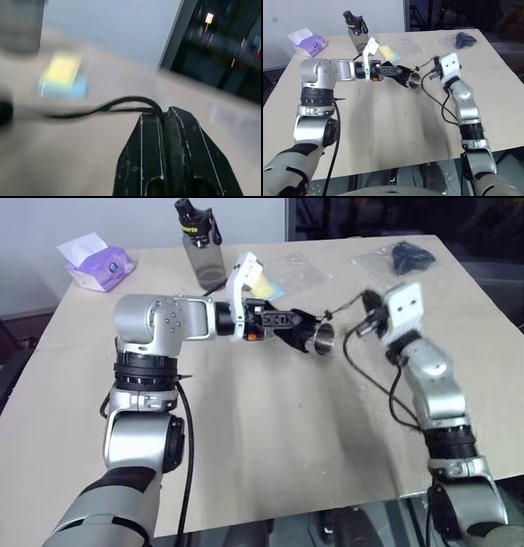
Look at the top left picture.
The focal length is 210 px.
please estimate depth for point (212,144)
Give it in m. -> 0.068 metres
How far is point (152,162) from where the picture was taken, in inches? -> 2.4 inches
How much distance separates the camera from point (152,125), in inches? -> 3.0 inches
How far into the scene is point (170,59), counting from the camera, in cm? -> 78.3 centimetres
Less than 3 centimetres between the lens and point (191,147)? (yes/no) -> no
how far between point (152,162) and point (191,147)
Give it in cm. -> 1.4 centimetres
